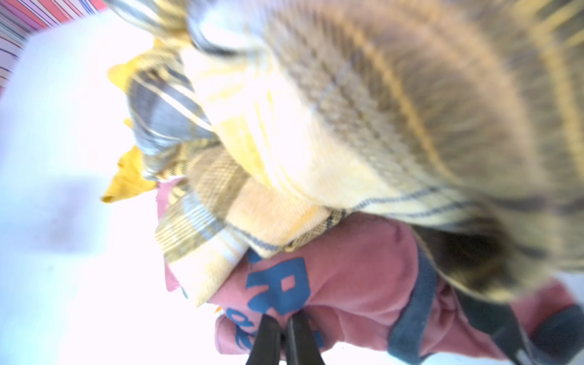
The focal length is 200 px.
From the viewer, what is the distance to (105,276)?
246 mm

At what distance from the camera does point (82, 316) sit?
0.239 m

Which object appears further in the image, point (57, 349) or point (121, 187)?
point (57, 349)

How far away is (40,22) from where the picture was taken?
49.9 cm

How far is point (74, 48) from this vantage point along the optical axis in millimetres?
417

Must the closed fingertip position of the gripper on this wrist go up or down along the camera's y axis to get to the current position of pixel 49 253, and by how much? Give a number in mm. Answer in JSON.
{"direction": "down", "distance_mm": 44}

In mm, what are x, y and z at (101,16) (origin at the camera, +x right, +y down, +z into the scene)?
(-376, -323, 424)

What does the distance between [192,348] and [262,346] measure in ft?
0.615

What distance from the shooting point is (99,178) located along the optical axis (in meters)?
0.293

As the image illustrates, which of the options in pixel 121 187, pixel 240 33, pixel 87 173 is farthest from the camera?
pixel 87 173

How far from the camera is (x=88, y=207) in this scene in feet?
0.931

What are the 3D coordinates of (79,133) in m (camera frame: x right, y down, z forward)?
(-0.334, -0.074, 0.335)

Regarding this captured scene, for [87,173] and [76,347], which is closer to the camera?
[76,347]

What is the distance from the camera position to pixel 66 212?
29.3cm

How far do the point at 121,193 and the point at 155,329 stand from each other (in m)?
0.137

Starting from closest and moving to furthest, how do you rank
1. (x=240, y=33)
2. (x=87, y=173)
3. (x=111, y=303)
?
(x=240, y=33) < (x=111, y=303) < (x=87, y=173)

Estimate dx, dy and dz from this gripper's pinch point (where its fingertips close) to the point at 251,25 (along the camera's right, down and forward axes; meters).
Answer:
(-0.006, -0.086, -0.044)

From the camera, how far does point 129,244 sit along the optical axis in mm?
248

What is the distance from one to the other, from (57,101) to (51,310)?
0.343 m

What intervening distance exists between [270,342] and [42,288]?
38.4 cm

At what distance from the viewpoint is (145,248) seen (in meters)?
0.240

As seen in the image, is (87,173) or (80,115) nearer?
(87,173)

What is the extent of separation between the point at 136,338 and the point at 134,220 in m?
0.121

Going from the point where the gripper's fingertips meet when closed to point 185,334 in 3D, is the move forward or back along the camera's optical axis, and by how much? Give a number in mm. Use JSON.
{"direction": "forward", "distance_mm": 107}

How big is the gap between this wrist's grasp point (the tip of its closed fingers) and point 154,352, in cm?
20.2

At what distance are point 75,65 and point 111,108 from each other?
17.5 cm

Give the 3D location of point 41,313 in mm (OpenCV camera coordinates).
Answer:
(-305, 157, 257)
